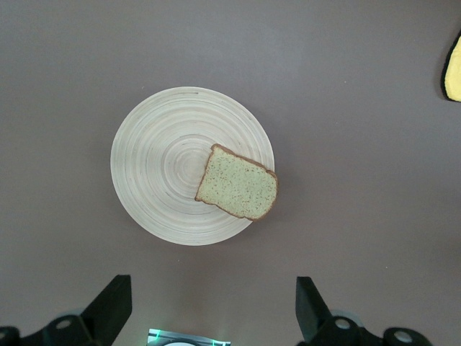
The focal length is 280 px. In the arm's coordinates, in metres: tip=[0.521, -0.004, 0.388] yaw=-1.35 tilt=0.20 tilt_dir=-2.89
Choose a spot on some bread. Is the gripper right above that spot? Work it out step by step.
Bread: pixel (235, 184)
Going straight down, the gripper lands at: (225, 154)
Error right in the image ≈ 0.017 m
Error up in the image ≈ -0.055 m
Image right, in the arm's axes = (cos(yaw), sin(yaw)) = (cos(-1.35), sin(-1.35)) = (0.219, -0.976)
Image up, in the arm's axes = (-sin(yaw), cos(yaw)) = (0.976, 0.219)
Move = error right * image right + error up * image up = 0.017 * (0.219, -0.976) + (-0.055) * (0.976, 0.219) = (-0.050, -0.029) m
New position = tip + move = (0.521, -0.004) + (-0.050, -0.029) = (0.471, -0.033) m
Length of the move = sqrt((-0.050)^2 + (-0.029)^2) = 0.058 m
Lined up (within 0.02 m)? 0.058 >= 0.02, so no
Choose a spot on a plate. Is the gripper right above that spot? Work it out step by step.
Plate: pixel (163, 140)
Going straight down, the gripper lands at: (225, 154)
Error right in the image ≈ -0.115 m
Error up in the image ≈ 0.024 m
Image right, in the arm's axes = (cos(yaw), sin(yaw)) = (cos(-1.35), sin(-1.35)) = (0.219, -0.976)
Image up, in the arm's axes = (-sin(yaw), cos(yaw)) = (0.976, 0.219)
Move = error right * image right + error up * image up = -0.115 * (0.219, -0.976) + 0.024 * (0.976, 0.219) = (-0.002, 0.117) m
New position = tip + move = (0.521, -0.004) + (-0.002, 0.117) = (0.519, 0.113) m
Length of the move = sqrt((-0.002)^2 + 0.117^2) = 0.117 m
Lined up (within 0.02 m)? 0.117 >= 0.02, so no
